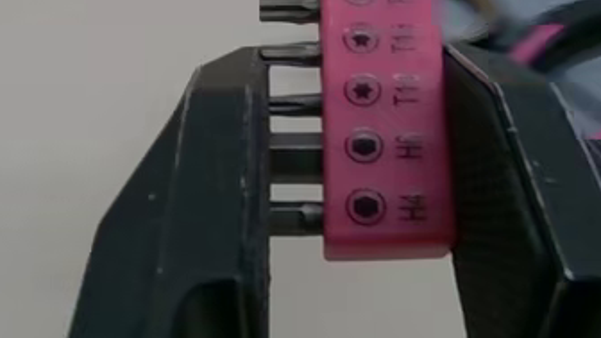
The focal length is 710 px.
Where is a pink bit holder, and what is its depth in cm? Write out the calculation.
Pixel: (383, 93)
Opposite edges: (322, 92), (442, 88)
Apparent size = √((442 − 322)² + (92 − 88)²) = 120 px
Physical size ≈ 1.5 cm
Distance = focal length × physical size ÷ apparent size = 710 × 1.5 ÷ 120 = 8.9 cm
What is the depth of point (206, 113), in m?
0.072
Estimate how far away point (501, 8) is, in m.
0.242
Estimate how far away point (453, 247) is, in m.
0.081
